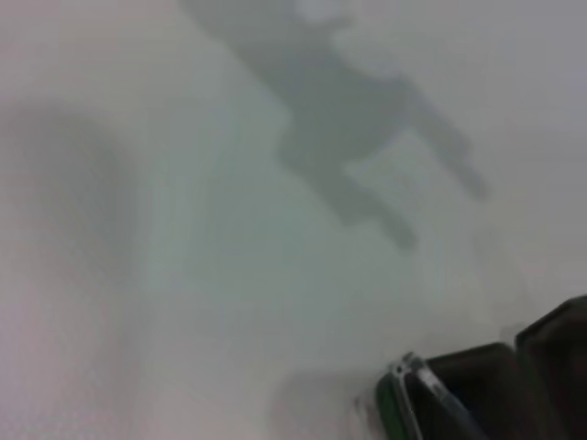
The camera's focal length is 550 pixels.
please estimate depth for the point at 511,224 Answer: Somewhere near 293 mm.
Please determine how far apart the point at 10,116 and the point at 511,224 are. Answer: I get 245 mm.
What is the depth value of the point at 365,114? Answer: Maybe 303 mm.
